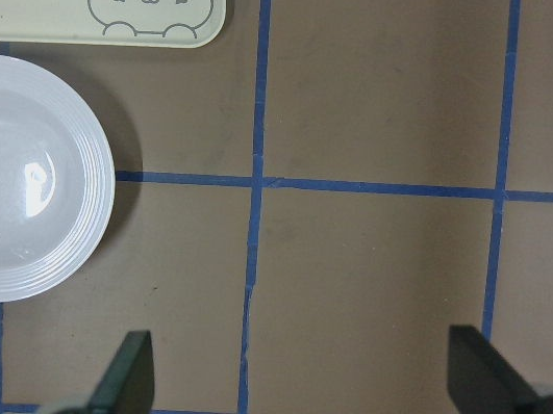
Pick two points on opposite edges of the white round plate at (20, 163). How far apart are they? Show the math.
Physical size ≈ 22.0 cm
Opposite edges: (20, 60), (20, 298)
Apparent size = 298 − 60 = 238 px
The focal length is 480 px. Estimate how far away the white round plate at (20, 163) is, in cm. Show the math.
Distance from the camera = focal length × physical size ÷ apparent size = 480 × 22.0 ÷ 238 = 44.4 cm
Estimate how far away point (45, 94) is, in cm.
43.7
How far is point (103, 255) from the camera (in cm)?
47.1
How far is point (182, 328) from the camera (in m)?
0.478
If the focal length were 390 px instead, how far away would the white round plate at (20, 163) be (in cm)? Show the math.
Distance from the camera = focal length × physical size ÷ apparent size = 390 × 22.0 ÷ 238 = 36.1 cm
